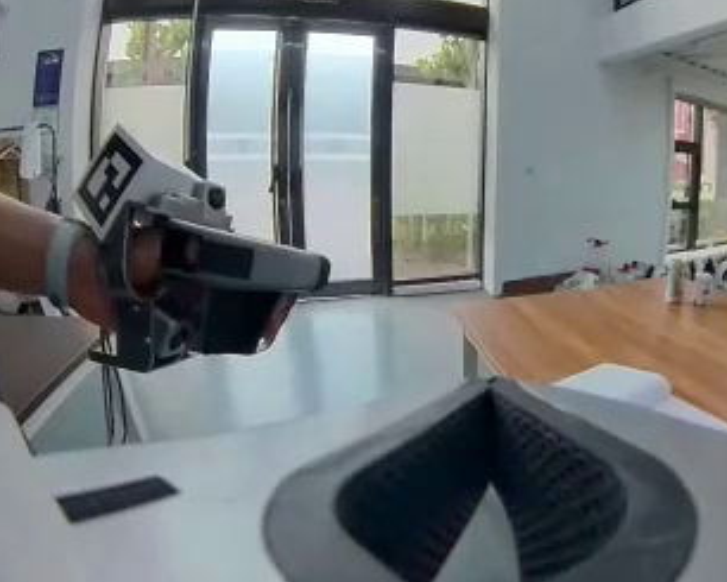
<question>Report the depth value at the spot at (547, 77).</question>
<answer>2539 mm</answer>
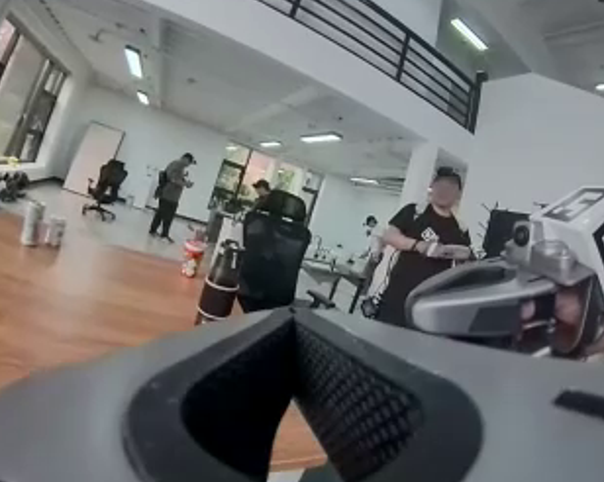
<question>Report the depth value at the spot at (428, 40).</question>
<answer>3226 mm</answer>
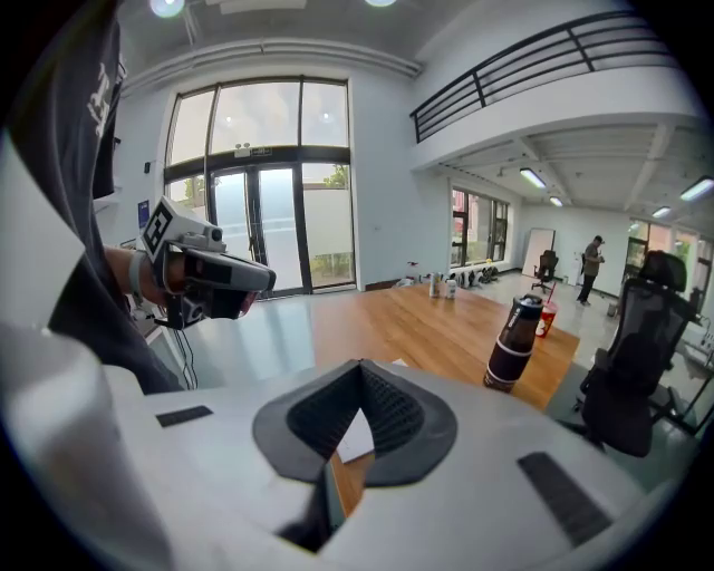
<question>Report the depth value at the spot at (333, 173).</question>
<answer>2760 mm</answer>
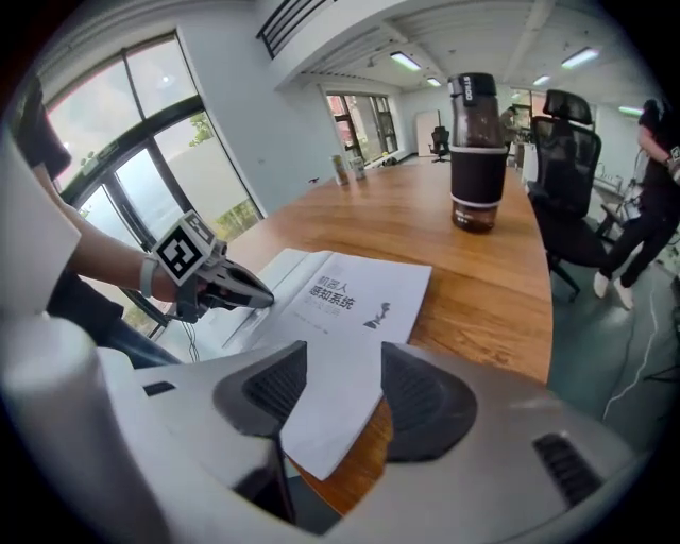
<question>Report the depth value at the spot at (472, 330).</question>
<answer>140 mm</answer>
